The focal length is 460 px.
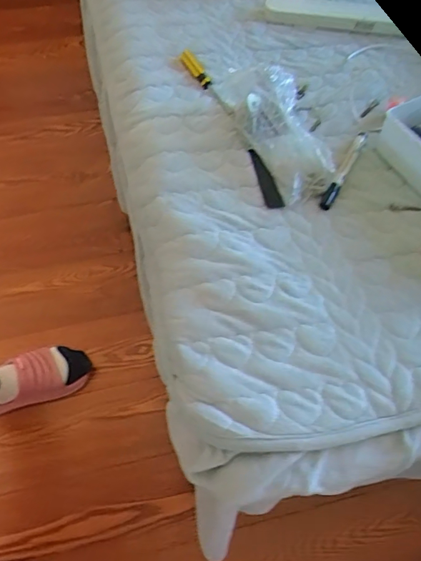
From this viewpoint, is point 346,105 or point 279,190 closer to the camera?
point 279,190

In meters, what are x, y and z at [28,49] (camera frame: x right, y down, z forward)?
(-0.488, -0.619, 1.244)

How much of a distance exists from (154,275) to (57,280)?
0.527 m

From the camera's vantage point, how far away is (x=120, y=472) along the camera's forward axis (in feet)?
2.794

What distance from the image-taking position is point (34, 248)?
41.10 inches

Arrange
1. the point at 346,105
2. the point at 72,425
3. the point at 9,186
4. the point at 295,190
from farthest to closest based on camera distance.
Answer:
the point at 9,186 > the point at 72,425 > the point at 346,105 > the point at 295,190

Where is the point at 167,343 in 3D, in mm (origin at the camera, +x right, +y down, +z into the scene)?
(-45, 66, 487)

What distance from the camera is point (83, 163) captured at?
1.144 meters

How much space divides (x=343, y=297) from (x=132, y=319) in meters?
0.549

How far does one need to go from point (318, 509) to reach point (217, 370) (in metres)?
0.529

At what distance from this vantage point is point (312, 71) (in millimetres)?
706

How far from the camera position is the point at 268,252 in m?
0.527

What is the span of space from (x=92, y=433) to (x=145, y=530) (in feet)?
0.637

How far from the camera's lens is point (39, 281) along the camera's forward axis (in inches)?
39.47

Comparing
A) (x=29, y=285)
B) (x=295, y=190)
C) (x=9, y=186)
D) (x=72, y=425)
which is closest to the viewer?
(x=295, y=190)

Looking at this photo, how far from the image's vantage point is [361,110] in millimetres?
665

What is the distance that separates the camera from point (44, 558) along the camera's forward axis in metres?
0.788

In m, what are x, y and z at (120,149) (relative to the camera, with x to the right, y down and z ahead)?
(-0.127, -0.185, 0.656)

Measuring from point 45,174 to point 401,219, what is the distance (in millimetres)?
873

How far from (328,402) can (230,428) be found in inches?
3.89

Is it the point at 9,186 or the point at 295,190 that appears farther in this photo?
the point at 9,186

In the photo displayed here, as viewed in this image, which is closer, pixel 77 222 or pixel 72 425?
pixel 72 425

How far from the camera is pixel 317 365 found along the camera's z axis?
0.466 meters
